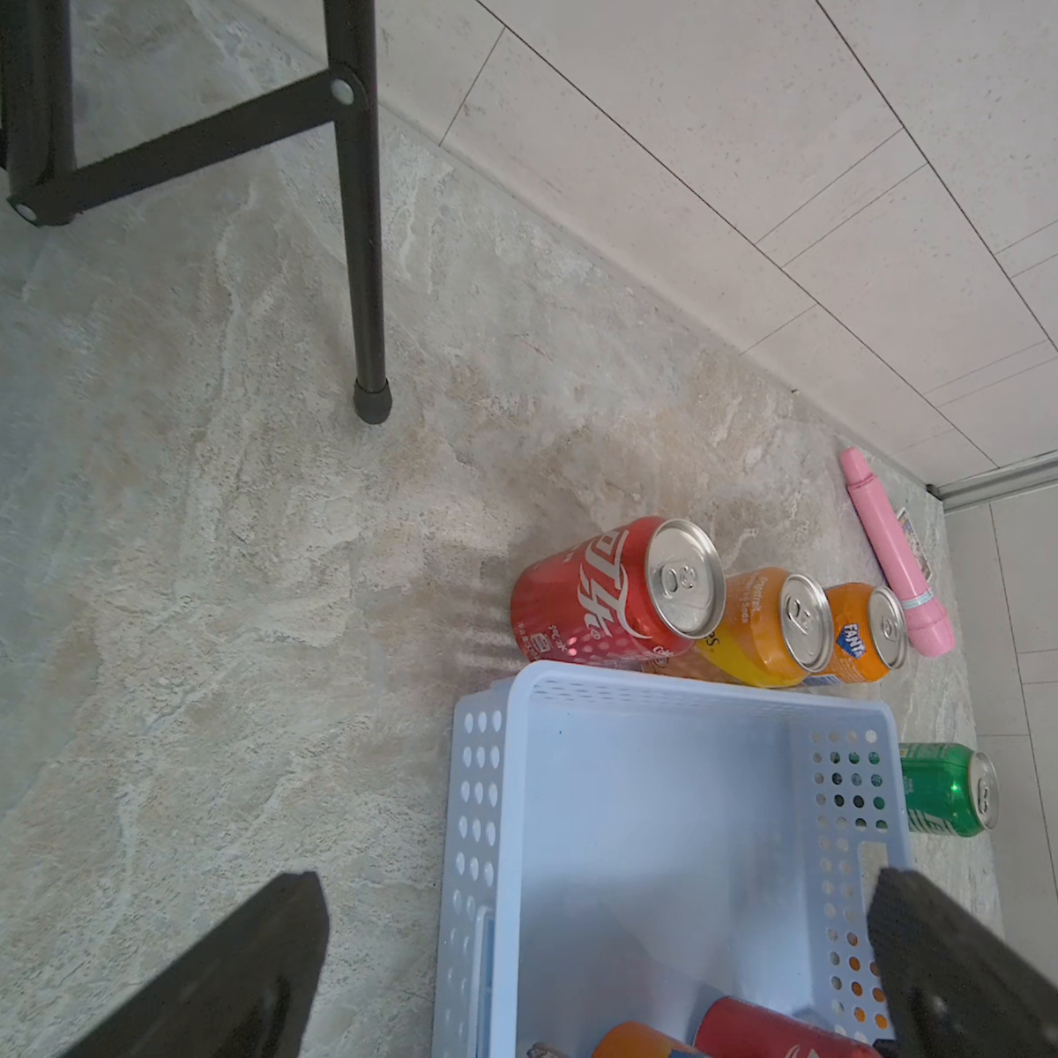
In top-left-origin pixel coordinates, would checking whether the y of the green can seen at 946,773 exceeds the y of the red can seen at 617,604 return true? yes
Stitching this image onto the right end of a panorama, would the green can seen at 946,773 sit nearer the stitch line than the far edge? no
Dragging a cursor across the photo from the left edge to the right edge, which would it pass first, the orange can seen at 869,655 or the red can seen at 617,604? the red can
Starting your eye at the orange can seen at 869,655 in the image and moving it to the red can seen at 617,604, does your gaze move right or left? left
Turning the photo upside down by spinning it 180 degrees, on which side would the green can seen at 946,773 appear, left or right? left
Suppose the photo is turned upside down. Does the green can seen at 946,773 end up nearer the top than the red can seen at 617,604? yes
